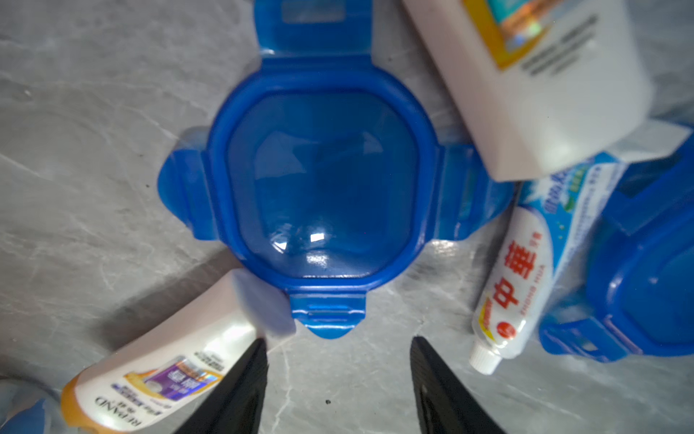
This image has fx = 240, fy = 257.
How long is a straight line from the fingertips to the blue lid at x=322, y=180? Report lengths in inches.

2.4 in

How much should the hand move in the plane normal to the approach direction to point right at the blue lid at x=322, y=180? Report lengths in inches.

0.3 in to the left, 2.2 in up

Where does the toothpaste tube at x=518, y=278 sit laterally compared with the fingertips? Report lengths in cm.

6.6 cm to the right

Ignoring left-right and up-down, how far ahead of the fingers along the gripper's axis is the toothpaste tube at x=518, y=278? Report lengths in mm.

8 mm

